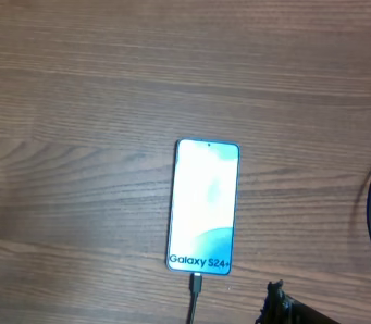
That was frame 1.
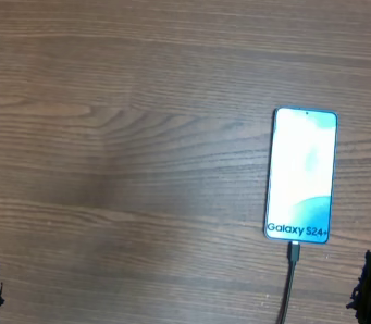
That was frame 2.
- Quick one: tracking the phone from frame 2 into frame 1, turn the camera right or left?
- Left
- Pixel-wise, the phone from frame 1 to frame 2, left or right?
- Right
